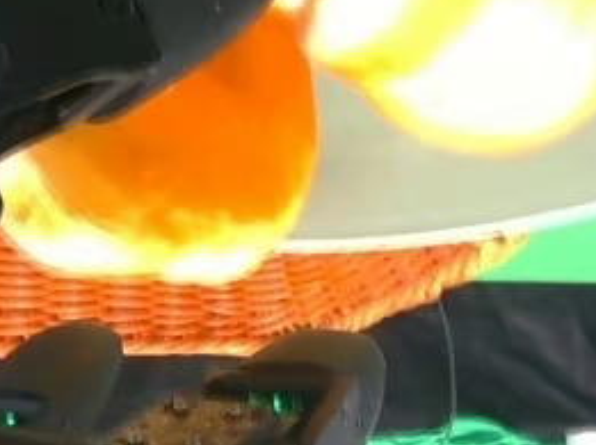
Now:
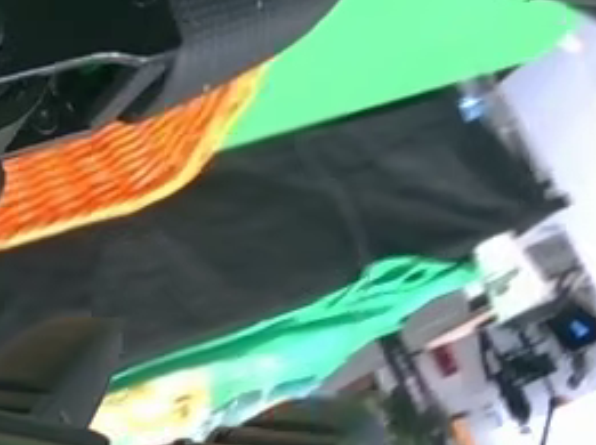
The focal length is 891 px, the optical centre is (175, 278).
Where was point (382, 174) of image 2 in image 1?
[499, 326]
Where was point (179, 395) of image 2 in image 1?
out of view
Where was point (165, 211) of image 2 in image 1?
hidden
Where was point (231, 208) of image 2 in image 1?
hidden
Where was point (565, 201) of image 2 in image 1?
out of view
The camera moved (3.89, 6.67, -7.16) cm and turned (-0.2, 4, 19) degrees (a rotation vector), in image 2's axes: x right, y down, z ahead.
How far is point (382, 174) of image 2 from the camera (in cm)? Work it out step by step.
Same point in image 1: (499, 326)
Lens distortion: small
Corrected for the turn = (499, 326) rotated by (0.2, -4, -19) degrees = (429, 226)
Disparity in y = 226 − 174 = 52 px
Pixels from centre = 226 − 278 = -52 px
Depth = (focal length × move down − pixels from centre × move ahead) ÷ disparity = (891 × 6.67 − (-52) × (-7.16)) ÷ 52 = (5942.97 − 372.32) ÷ 52 = 5570.65 ÷ 52 = 107.1 cm
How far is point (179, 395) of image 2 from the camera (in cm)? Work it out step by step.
Same point in image 1: out of view, so can't triangulate
Depth by eye ≈ 102.2 cm
